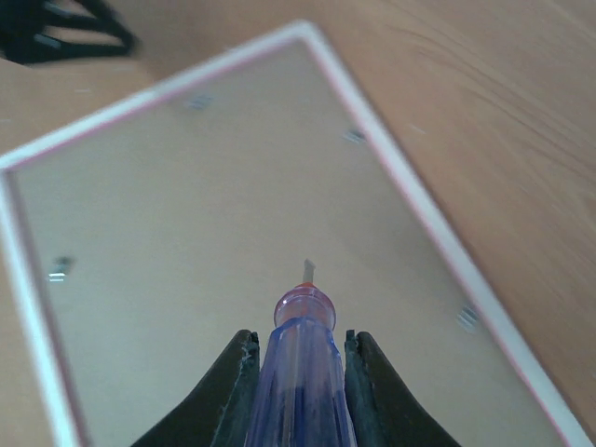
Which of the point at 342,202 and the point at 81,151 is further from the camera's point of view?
the point at 81,151

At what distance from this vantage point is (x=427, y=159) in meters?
0.321

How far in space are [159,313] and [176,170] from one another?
0.410ft

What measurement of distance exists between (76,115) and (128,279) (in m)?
0.178

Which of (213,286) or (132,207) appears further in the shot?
(132,207)

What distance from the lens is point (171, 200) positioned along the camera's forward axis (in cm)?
32.3

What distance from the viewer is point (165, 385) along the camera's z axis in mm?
284

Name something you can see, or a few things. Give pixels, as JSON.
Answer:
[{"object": "screwdriver", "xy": [300, 372]}]

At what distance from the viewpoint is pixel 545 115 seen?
33.1cm

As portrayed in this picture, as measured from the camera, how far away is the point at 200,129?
1.105 ft

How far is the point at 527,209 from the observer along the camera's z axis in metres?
0.307

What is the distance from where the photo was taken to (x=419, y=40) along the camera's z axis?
35.9 cm

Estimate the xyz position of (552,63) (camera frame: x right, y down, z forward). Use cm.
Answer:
(24.6, -15.2, 34.7)

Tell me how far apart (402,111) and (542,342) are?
0.732 feet

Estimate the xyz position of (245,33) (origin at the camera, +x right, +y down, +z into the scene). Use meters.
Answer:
(-0.054, -0.193, 0.371)

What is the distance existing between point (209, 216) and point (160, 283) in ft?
0.229

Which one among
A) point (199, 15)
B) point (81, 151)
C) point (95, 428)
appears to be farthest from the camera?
point (199, 15)

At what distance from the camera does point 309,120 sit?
13.14 inches
